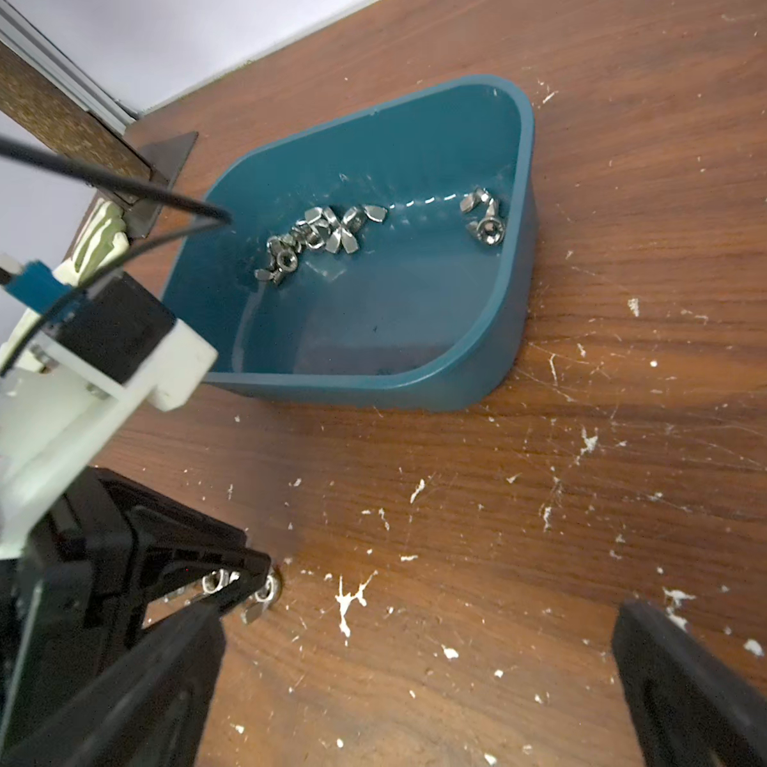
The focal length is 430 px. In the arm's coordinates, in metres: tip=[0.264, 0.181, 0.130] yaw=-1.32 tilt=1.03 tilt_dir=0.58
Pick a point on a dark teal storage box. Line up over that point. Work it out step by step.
Dark teal storage box: pixel (394, 326)
Spot straight below the gripper: (526, 630)
Gap right in the picture: about -0.060 m
Gap up in the picture: about 0.159 m
Picture right, in the arm's axes = (cos(yaw), sin(yaw)) = (cos(-1.32), sin(-1.32)) = (0.248, -0.969)
Picture up, in the arm's axes = (-sin(yaw), cos(yaw)) = (0.969, 0.248)
Move = gap right * picture right + gap up * picture up = -0.060 * (0.248, -0.969) + 0.159 * (0.969, 0.248) = (0.139, 0.098) m
New position = tip + move = (0.264, 0.181) + (0.139, 0.098) = (0.403, 0.279) m
Length of the move = sqrt(0.139^2 + 0.098^2) = 0.170 m
Lined up before the move (within 0.02 m)? 0.170 >= 0.02, so no
